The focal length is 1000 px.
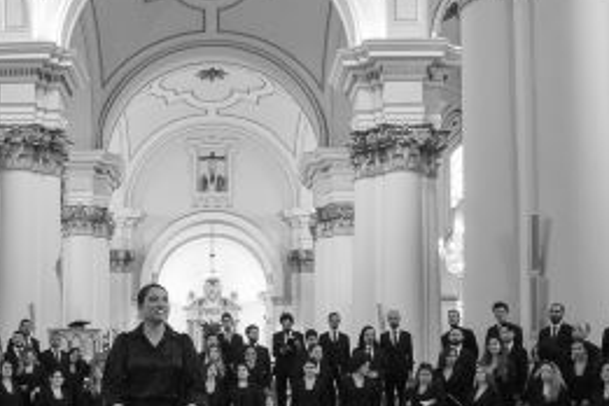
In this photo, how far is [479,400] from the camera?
9.32 meters

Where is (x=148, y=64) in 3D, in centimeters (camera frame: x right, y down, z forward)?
(-394, -349, 2520)

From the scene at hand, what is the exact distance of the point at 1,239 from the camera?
17935mm

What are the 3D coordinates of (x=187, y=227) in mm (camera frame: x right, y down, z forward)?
(-4457, 933, 38036)

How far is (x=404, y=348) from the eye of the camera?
12.9 meters

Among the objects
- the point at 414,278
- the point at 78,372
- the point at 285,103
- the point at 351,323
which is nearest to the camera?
the point at 78,372

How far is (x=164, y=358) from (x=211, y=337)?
717 centimetres

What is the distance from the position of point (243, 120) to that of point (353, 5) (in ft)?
55.7

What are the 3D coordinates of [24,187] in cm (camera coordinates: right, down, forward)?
(-508, -29, 1787)

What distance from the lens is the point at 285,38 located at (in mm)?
25341

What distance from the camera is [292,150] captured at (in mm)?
35586

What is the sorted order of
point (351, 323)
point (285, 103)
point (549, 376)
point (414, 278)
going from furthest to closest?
point (285, 103)
point (351, 323)
point (414, 278)
point (549, 376)

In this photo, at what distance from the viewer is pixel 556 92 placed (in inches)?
372

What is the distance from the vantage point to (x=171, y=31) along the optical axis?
25012 mm

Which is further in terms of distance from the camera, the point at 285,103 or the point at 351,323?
the point at 285,103

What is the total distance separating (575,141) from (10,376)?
593cm

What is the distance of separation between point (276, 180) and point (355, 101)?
19.4 m

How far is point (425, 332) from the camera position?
1754 cm

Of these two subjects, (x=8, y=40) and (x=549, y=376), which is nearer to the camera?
(x=549, y=376)

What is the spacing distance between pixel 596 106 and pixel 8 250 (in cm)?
1166

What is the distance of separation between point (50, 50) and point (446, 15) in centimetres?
776

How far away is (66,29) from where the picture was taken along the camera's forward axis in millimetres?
18391

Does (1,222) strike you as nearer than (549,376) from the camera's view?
No
